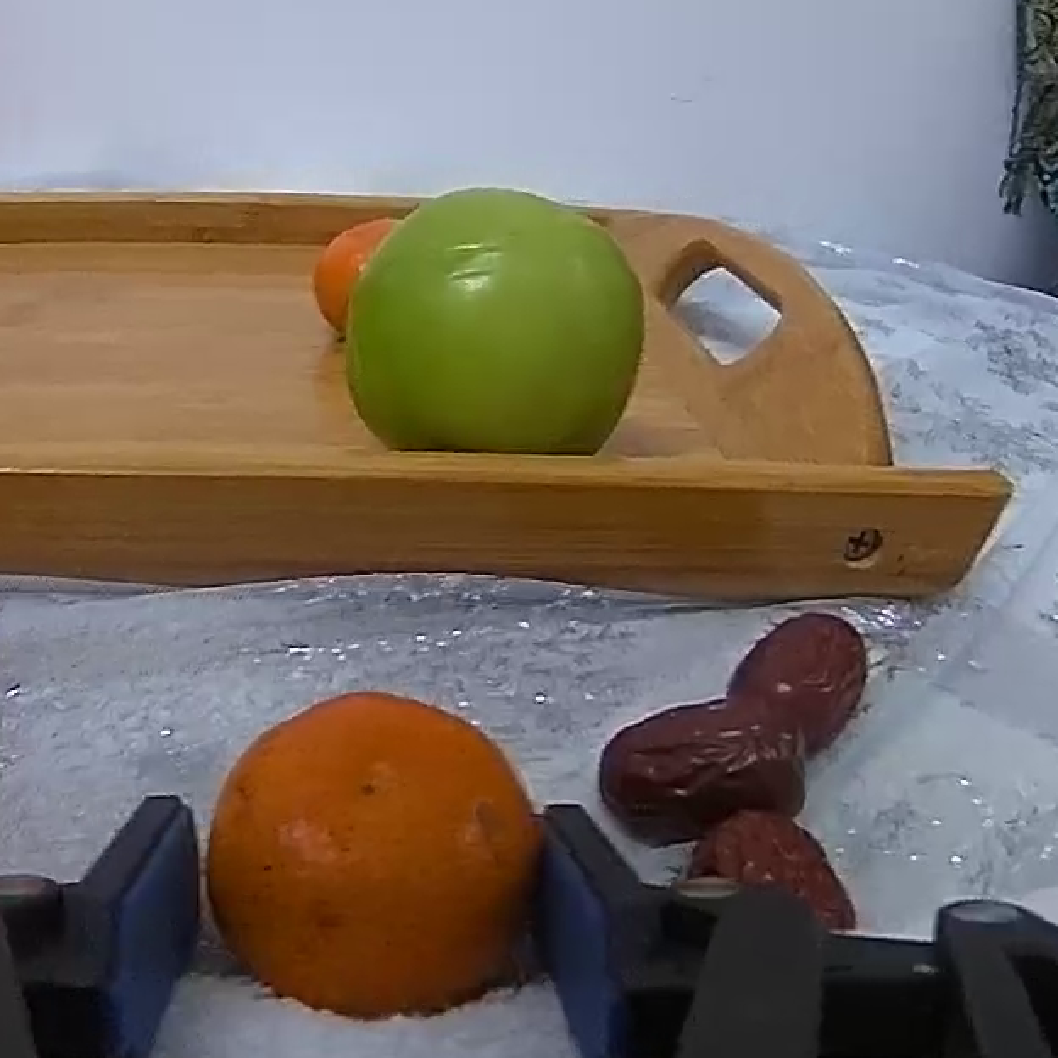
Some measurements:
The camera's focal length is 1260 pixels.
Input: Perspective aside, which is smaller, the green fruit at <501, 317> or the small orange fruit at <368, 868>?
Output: small orange fruit
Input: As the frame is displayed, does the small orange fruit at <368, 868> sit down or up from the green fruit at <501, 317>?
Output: down
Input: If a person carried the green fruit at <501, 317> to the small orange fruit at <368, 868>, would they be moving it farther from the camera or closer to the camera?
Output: closer
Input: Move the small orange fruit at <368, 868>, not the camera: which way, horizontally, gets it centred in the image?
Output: right
